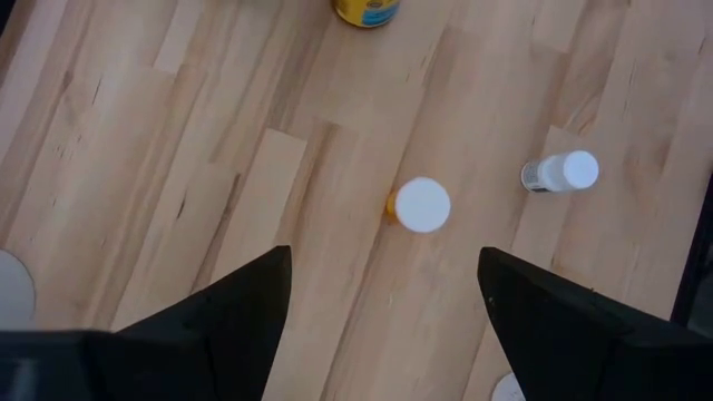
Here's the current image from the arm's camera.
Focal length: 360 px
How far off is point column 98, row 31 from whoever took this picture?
approximately 33.6 cm

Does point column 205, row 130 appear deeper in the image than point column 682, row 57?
no

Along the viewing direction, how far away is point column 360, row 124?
approximately 35.9 cm

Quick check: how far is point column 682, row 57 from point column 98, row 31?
approximately 60.8 cm

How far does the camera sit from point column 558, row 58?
approximately 38.2 cm

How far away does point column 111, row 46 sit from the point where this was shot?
approximately 33.7 cm

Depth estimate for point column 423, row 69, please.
approximately 36.6 cm

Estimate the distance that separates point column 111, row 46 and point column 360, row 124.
approximately 24.6 cm

